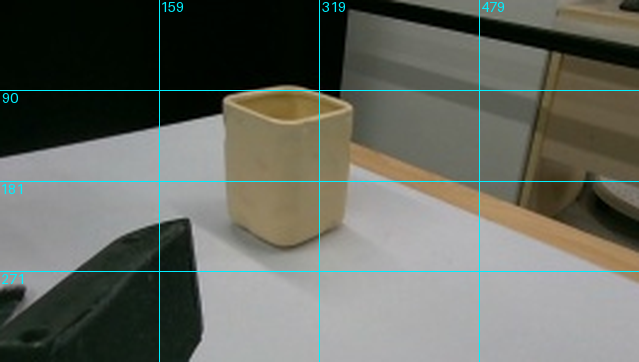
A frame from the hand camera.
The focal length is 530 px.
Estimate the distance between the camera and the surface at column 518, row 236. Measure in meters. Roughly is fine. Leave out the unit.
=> 0.47
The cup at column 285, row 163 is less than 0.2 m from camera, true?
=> nope
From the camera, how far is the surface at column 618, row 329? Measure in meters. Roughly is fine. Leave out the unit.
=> 0.35
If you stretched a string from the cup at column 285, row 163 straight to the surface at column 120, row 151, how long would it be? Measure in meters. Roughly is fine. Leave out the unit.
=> 0.28
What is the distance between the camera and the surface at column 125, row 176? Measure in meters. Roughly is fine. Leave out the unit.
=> 0.55
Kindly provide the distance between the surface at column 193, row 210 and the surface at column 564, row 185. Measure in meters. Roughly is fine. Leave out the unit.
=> 1.68
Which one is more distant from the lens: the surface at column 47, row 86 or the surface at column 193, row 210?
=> surface at column 47, row 86
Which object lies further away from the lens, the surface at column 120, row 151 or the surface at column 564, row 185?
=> surface at column 564, row 185
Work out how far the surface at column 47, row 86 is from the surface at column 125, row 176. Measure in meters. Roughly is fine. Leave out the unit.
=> 0.69
